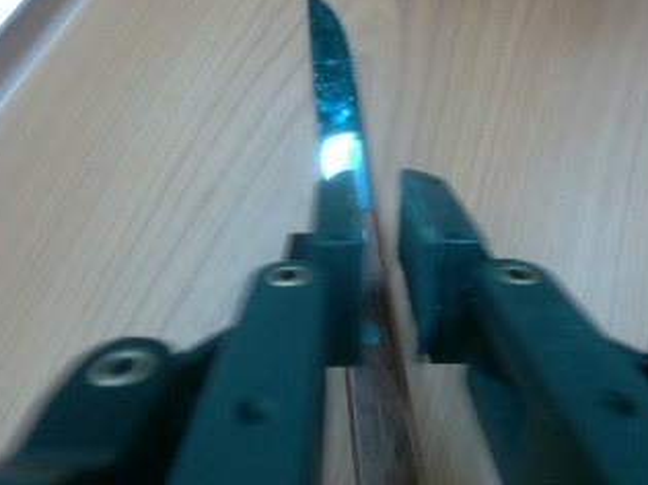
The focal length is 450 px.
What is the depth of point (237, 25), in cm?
18.0
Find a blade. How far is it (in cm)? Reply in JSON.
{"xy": [342, 151], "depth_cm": 13.8}
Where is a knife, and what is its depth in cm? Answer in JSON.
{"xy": [379, 397], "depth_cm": 9.2}
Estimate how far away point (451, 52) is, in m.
0.162
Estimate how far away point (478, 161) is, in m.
0.141
